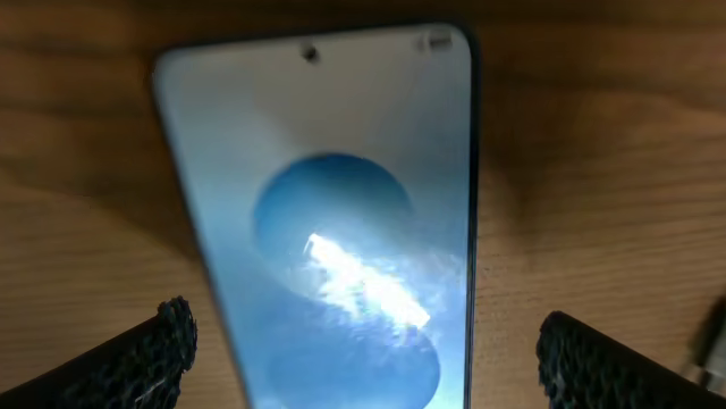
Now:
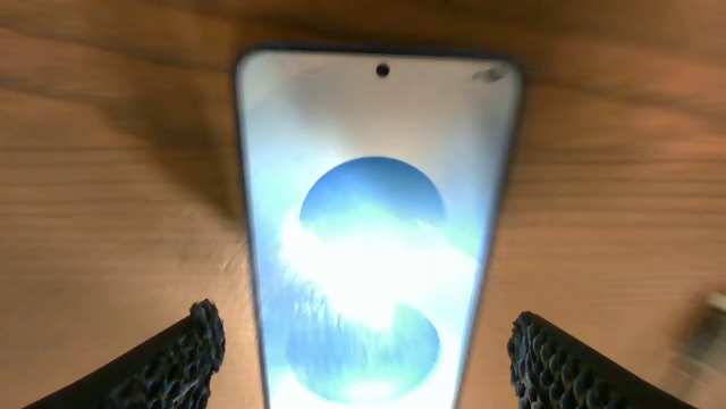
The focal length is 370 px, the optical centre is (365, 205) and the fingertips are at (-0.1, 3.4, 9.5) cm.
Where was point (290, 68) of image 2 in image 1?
[209, 65]
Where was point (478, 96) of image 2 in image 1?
[424, 69]
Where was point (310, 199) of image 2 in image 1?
[260, 207]
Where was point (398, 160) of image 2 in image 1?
[351, 156]
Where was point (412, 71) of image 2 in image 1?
[343, 49]
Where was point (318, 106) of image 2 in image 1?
[247, 103]
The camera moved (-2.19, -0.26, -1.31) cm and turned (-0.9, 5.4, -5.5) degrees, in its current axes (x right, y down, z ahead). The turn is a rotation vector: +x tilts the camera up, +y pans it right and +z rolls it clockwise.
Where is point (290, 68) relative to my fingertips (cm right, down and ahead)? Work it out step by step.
In image 1: (209, 65)
Lens distortion: small
Without the rotation = (209, 65) rotated by (0.9, -5.4, 5.5) degrees = (180, 35)
Shift in x = 180 - 290 = -110 px
Pixels from centre = 180 - 365 = -185 px
Depth = (focal length * move right - pixels from centre * move ahead) / shift = (370 * (-2.19) - (-185) * (-1.31)) / (-110) = (-810.3 - 242.35) / (-110) = -1052.65 / (-110) = 9.6 cm
Right of the camera = (x - centre x) * depth / focal length = (290 - 365) * 9.6 / 370 = -1.9 cm
Down from the camera = (y - centre y) * depth / focal length = (68 - 205) * 9.6 / 370 = -3.6 cm
From the fingertips = (right, down, depth) - fingertips = (-1.9, -3.6, 9.6) - (-0.1, 3.4, 9.5) = (-1.8, -7.0, 0.1) cm
Between the fingers? no
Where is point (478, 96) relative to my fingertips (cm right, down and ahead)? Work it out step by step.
In image 1: (424, 69)
Lens distortion: small
Without the rotation = (424, 69) rotated by (0.9, -5.4, 5.5) degrees = (402, 69)
Shift in x = 402 - 478 = -76 px
Pixels from centre = 402 - 365 = 37 px
Depth = (focal length * move right - pixels from centre * move ahead) / shift = (370 * (-2.19) - 37 * (-1.31)) / (-76) = (-810.3 - (-48.47)) / (-76) = -761.83 / (-76) = 10.0 cm
Right of the camera = (x - centre x) * depth / focal length = (478 - 365) * 10.0 / 370 = 3.1 cm
Down from the camera = (y - centre y) * depth / focal length = (96 - 205) * 10.0 / 370 = -2.9 cm
From the fingertips = (right, down, depth) - fingertips = (3.1, -2.9, 10.0) - (-0.1, 3.4, 9.5) = (3.2, -6.3, 0.5) cm
Between the fingers? no
